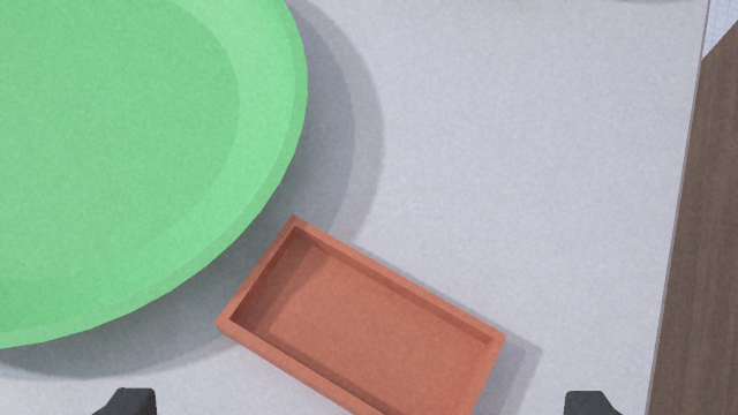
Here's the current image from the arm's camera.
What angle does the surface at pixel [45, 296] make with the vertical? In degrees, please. About 59°
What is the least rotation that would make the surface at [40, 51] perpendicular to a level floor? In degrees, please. About 90°
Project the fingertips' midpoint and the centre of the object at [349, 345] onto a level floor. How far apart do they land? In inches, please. About 1.0 in
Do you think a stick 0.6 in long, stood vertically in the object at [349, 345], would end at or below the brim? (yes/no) No
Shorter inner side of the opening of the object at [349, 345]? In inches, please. About 1.3 in
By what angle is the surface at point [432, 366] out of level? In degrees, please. About 0°
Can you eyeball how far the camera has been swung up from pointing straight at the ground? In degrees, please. About 26°
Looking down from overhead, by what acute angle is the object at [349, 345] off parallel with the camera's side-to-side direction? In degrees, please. About 30°
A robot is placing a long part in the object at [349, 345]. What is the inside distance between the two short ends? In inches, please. About 2.6 in
